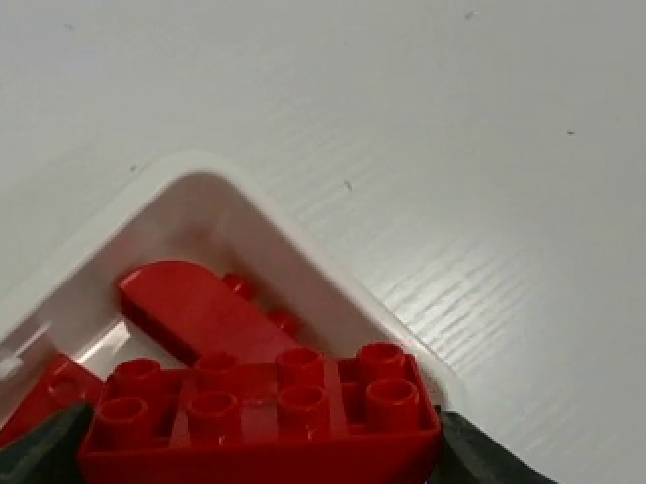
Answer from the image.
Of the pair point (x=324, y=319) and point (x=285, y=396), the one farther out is point (x=324, y=319).
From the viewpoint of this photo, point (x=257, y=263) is 192 millimetres away.
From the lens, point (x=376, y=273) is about 245 millimetres away.
